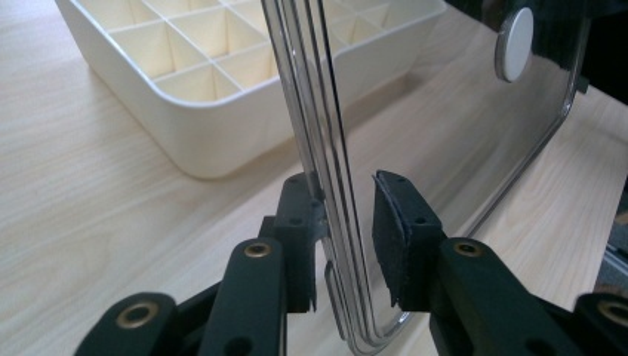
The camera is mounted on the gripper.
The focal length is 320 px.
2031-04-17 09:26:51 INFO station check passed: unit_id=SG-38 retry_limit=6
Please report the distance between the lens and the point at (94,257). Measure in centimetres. ~18.6 cm
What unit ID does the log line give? The unit ID in the log line is SG-38.
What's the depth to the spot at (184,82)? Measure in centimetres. ~22.6 cm
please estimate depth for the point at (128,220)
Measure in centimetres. ~20.3 cm
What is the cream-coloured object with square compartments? A divided storage tray
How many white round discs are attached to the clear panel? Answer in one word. One
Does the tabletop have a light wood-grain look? Yes, the tabletop has a light wood-grain look.
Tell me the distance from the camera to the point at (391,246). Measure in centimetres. ~8.6 cm
